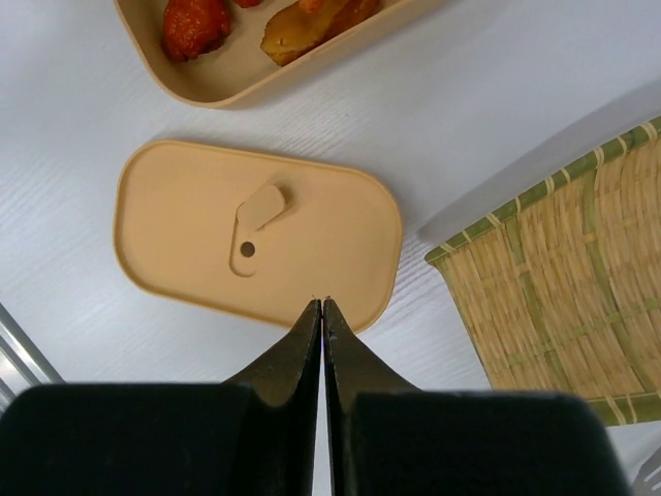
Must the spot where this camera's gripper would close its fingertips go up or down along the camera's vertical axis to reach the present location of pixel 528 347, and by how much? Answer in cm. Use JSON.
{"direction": "down", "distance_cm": 3.8}

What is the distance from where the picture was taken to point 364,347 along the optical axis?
10.0 cm

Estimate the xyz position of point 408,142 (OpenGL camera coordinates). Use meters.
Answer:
(0.047, 0.066, -0.244)

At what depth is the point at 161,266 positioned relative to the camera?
28.3cm

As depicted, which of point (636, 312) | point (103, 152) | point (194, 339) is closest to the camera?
point (636, 312)

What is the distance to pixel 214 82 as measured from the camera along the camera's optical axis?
247mm

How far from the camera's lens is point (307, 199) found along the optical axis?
0.259 m

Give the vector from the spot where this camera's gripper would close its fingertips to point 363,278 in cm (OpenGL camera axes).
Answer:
(2.5, 0.3, -11.5)

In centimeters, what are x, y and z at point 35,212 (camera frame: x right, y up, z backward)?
(-21.5, 2.9, -29.2)

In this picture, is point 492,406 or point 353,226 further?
point 353,226

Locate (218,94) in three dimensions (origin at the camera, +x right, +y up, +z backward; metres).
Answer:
(-0.069, 0.097, -0.248)

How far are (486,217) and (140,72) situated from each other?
23.0cm

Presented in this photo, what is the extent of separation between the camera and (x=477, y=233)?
0.725 ft

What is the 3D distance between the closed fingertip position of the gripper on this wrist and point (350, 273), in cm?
11.7

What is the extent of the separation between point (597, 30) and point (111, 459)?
0.280 meters

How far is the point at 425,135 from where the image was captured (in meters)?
0.241

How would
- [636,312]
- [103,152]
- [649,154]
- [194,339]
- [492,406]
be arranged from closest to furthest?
1. [492,406]
2. [649,154]
3. [636,312]
4. [103,152]
5. [194,339]

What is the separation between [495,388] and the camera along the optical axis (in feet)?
0.814

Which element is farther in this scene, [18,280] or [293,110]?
[18,280]

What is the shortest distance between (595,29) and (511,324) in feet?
0.555

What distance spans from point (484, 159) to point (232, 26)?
0.555ft

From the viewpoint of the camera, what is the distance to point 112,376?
320 millimetres

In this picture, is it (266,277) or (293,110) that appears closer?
(293,110)

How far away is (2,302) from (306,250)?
0.253 m

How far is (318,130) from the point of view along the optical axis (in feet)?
0.818

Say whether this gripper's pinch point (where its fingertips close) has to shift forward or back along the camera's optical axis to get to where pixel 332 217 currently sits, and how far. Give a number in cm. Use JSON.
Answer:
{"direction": "forward", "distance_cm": 11.0}

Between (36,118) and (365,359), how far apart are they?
0.984 feet
